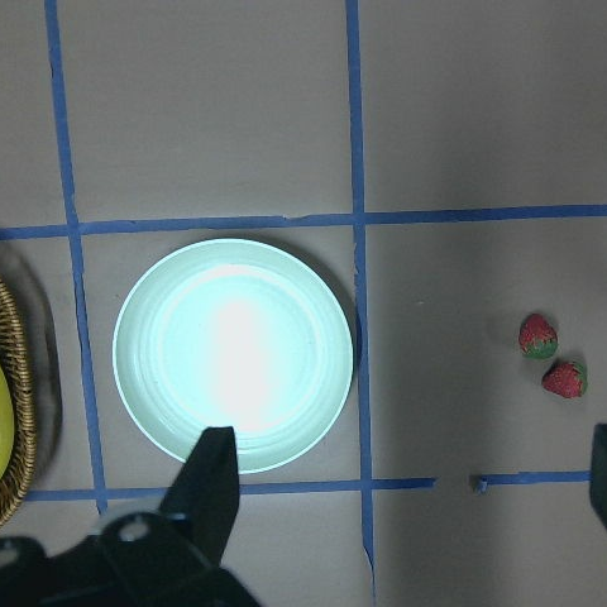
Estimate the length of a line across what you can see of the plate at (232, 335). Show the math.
True size ≈ 19.7 cm
Edge pixels: (116, 329), (351, 378)
Apparent size = √((351 - 116)² + (378 - 329)²) = 240 px
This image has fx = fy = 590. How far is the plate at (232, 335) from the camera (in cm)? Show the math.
Depth = focal length × true size / apparent size = 590 × 19.7 / 240 = 48.4 cm
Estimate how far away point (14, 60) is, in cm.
46.7
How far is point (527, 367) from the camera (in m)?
0.514
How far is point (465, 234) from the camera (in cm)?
49.5
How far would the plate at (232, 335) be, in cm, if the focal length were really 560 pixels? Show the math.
Depth = focal length × true size / apparent size = 560 × 19.7 / 240 = 46.0 cm
